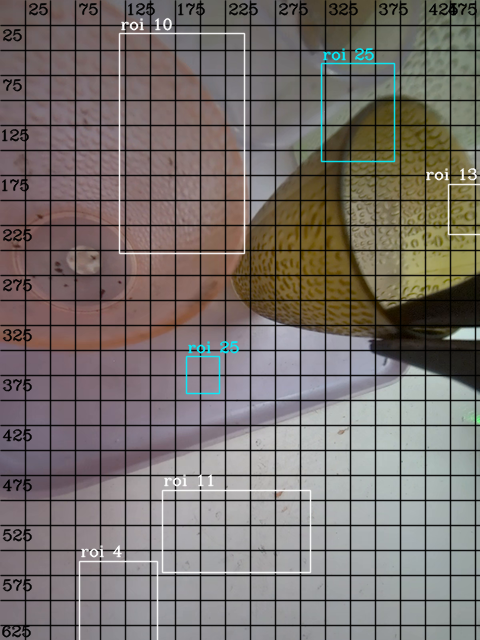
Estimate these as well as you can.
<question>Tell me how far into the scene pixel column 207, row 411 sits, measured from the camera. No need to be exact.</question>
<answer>Its depth is about 0.15 m.</answer>
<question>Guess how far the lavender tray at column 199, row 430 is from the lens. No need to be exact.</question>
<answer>Around 0.14 m.</answer>
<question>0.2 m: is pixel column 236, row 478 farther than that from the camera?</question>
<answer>Nope</answer>
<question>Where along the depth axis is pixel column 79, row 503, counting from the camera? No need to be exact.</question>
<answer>Looks like 0.12 m.</answer>
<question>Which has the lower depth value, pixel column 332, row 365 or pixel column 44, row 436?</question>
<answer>Pixel column 44, row 436, it seems.</answer>
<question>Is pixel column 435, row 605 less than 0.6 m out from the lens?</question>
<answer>Yep</answer>
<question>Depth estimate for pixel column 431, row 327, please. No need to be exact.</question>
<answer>It's 0.07 m away.</answer>
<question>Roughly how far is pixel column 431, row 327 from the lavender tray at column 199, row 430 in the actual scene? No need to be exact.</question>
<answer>Roughly 0.11 m.</answer>
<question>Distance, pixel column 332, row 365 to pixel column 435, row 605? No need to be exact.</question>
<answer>I get 0.28 m.</answer>
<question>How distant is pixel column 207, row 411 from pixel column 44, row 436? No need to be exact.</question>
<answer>Approximately 0.07 m.</answer>
